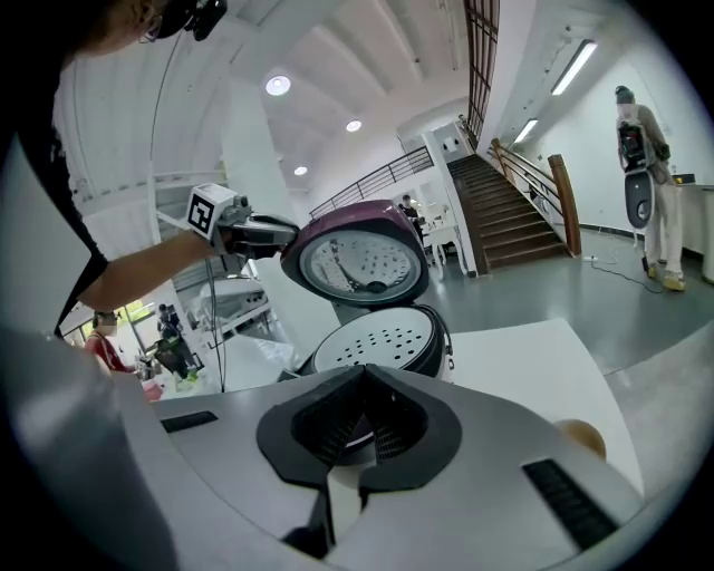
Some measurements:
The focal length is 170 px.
How much distance separates the camera from point (377, 147)? (in metres) No need to be exact.
=> 5.6 meters.
How far away does point (469, 262) sit from the point where this was shot? (in metres) No need to be exact.
=> 2.1 meters.
Which one is closer to the lens, point (280, 344) or point (247, 171), in this image?
=> Point (247, 171).
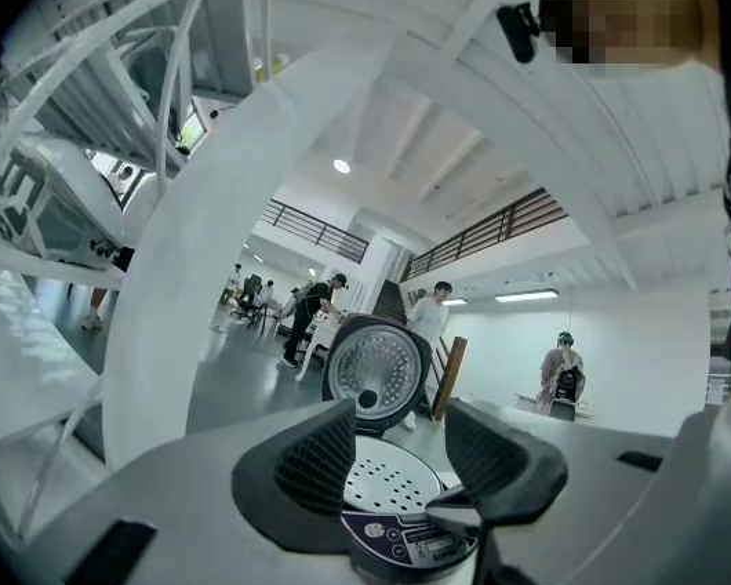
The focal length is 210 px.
How much distance separates the camera from point (528, 308)? (in metres) No need to be exact.
=> 3.1 meters.
How far away does point (509, 229) sit from the point where this was shot? (in metres) No need to be exact.
=> 2.8 meters.
Which one is closer to the lens, point (459, 163) or point (346, 137), in this image?
=> Point (459, 163).
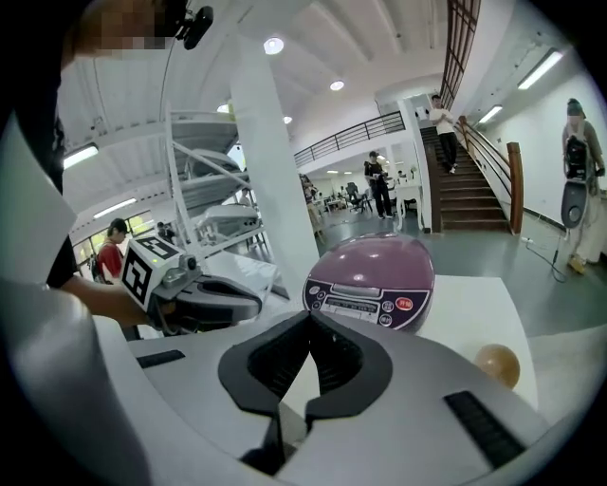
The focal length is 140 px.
How much distance separates the camera from point (265, 182)? (in metres) No need to be exact.
=> 0.8 meters.
How far away does point (427, 203) sit from the point where this was shot? (in metres) No need to be exact.
=> 1.8 meters.
Which one is closer to the lens, point (303, 157) or point (312, 256), in this image?
=> Point (312, 256).
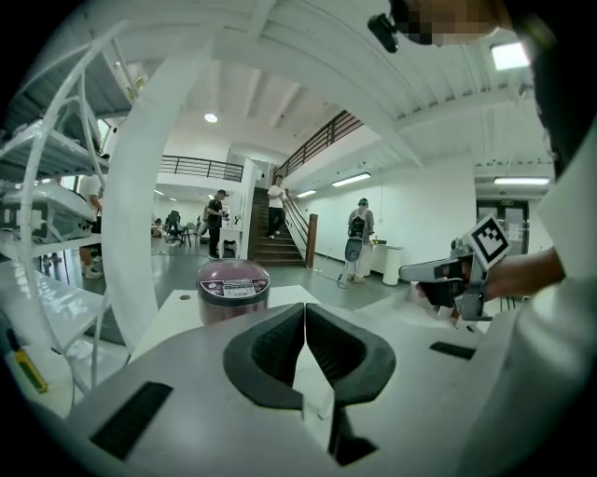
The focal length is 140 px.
How much distance separates the camera from point (404, 195)? (in metres) No need to be exact.
=> 2.6 meters.
How far away does point (262, 153) sit from the point where this was shot? (in metres) No need to be exact.
=> 6.6 meters.
Which one is closer to the lens, point (354, 232) or point (251, 293), in this image?
=> Point (251, 293).
